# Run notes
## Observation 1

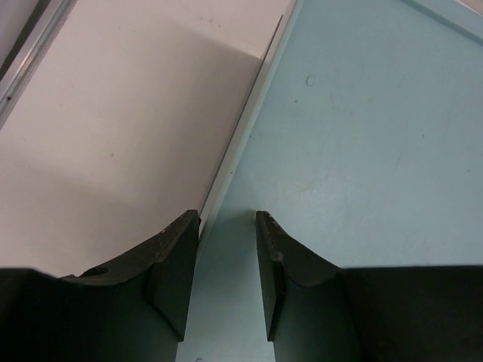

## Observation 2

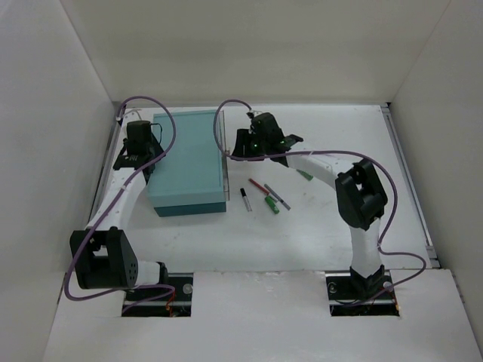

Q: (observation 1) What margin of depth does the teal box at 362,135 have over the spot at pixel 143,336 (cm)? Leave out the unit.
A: 9.8
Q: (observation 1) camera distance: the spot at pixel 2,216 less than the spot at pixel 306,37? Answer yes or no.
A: No
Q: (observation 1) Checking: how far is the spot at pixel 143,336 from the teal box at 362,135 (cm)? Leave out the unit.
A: 14.8
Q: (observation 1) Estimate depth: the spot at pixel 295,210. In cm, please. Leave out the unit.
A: 15.8
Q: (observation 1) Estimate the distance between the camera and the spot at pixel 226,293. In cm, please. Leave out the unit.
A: 15.0
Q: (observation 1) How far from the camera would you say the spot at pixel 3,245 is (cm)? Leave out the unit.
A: 28.1
